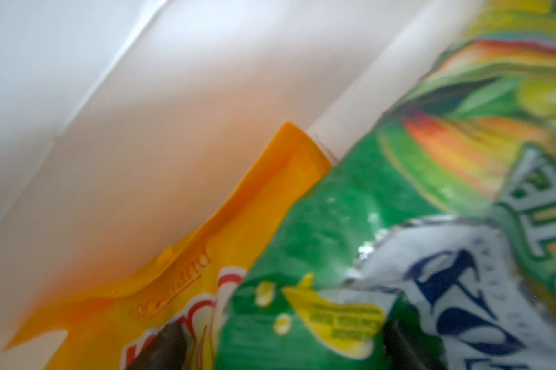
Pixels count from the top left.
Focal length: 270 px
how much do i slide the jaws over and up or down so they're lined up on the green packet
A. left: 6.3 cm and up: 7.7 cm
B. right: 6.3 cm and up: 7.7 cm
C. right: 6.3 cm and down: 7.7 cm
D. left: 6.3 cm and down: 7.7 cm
B. right: 6.3 cm and up: 7.7 cm
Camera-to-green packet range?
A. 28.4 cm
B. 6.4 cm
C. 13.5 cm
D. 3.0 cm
B. 6.4 cm
